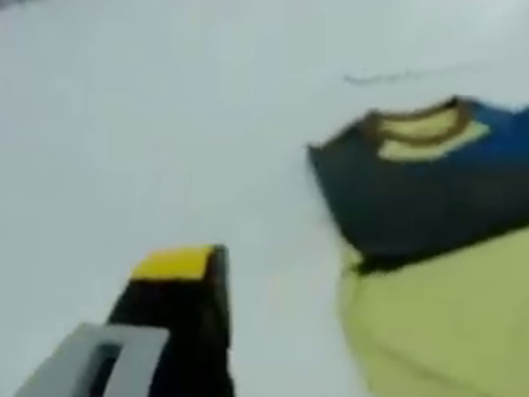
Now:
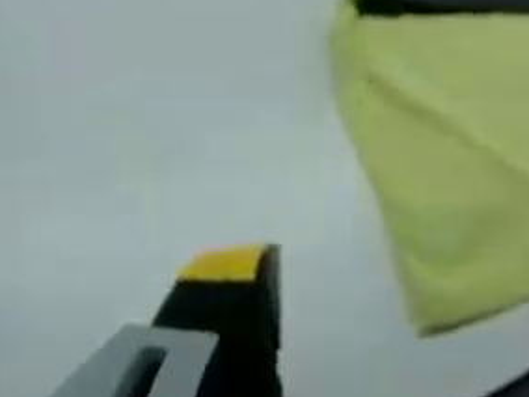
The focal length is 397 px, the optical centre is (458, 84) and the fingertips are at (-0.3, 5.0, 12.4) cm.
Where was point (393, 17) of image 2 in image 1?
[394, 270]
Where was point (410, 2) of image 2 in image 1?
[408, 254]
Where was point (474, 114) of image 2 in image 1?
[478, 366]
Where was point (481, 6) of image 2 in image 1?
[477, 236]
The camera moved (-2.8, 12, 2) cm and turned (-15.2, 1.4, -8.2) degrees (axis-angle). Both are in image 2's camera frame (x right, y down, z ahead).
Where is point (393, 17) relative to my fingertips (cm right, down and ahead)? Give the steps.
Same point in image 1: (394, 270)
Lens distortion: too large to triangulate
Depth ≈ 31.6 cm
Right of the camera = (x - centre x) × depth / focal length = (393 - 458) × 31.6 / 397 = -5.2 cm
Down from the camera = (y - centre y) × depth / focal length = (17 - 84) × 31.6 / 397 = -5.3 cm
From the fingertips = (right, down, depth) - fingertips = (-5.2, -5.3, 31.6) - (-0.3, 5.0, 12.4) = (-4.9, -10.3, 19.2) cm
Is that point where the fingertips would close? no
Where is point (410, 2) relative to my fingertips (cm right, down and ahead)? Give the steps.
Same point in image 1: (408, 254)
Lens distortion: too large to triangulate
Depth ≈ 32.7 cm
Right of the camera ≈ -4.0 cm
Down from the camera ≈ -6.9 cm
From the fingertips = (right, down, depth) - fingertips = (-4.0, -6.9, 32.7) - (-0.3, 5.0, 12.4) = (-3.7, -11.9, 20.3) cm
Is that point where the fingertips would close? no
